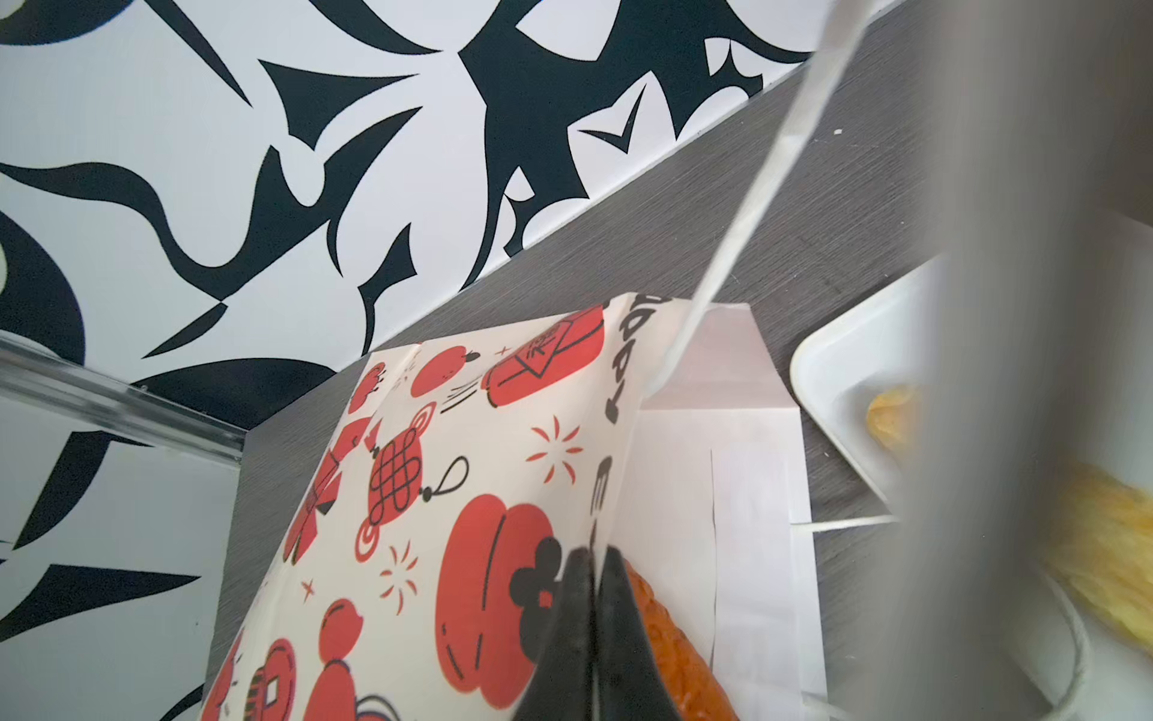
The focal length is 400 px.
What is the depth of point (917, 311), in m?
0.27
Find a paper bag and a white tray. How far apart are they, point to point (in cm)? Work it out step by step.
Paper bag: at (478, 471), depth ≈ 14.0 cm
White tray: at (862, 354), depth ≈ 27.1 cm
Difference in the image plane ≈ 22.5 cm
Depth difference = 27.1 - 14.0 = 13.1 cm
Total distance = √(difference in the image plane² + depth difference²) = √(22.5² + 13.1²) = 26.0 cm
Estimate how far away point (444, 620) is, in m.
0.12
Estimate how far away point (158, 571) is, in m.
0.40
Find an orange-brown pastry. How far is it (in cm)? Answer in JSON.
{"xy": [694, 689], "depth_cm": 17.7}
